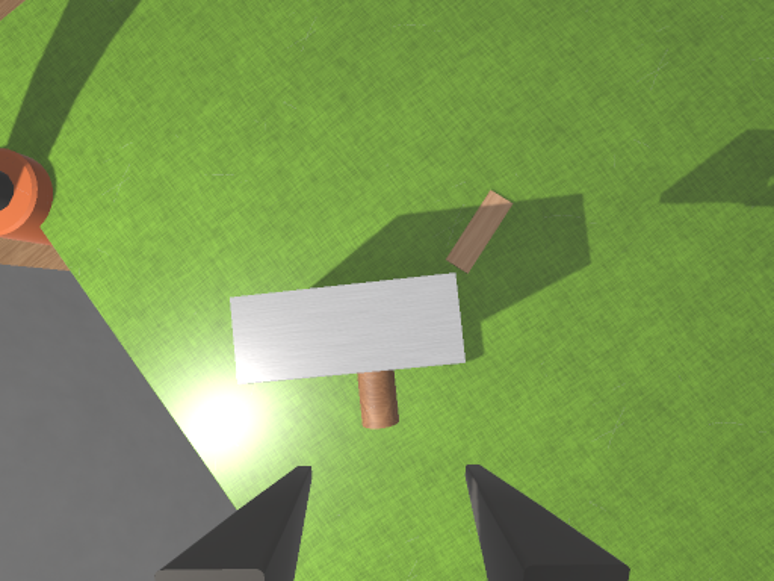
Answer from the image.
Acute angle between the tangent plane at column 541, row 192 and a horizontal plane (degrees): 0°
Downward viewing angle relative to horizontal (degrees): 86°
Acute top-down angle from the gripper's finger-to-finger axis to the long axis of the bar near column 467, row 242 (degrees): 57°
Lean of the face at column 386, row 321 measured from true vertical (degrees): 90°
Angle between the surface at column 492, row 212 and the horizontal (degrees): 0°
